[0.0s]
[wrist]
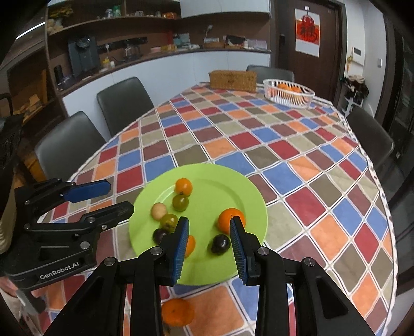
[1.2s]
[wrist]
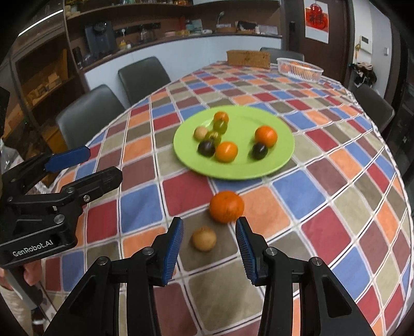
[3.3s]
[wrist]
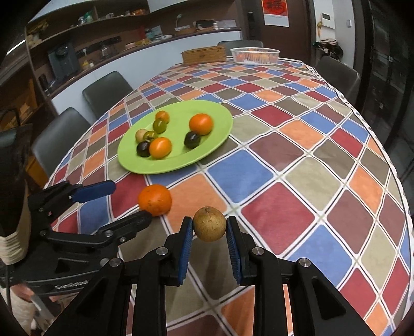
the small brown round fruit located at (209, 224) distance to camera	4.2in.
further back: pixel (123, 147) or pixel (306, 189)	Pixel (123, 147).
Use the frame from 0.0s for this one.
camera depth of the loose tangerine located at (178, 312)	5.1in.
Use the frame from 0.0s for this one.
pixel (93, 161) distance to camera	15.6in.
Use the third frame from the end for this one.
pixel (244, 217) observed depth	8.5in.
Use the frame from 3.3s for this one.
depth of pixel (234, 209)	7.0in.
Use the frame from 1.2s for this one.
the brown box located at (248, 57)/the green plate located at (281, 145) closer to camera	The green plate.
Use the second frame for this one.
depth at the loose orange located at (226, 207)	6.7in.
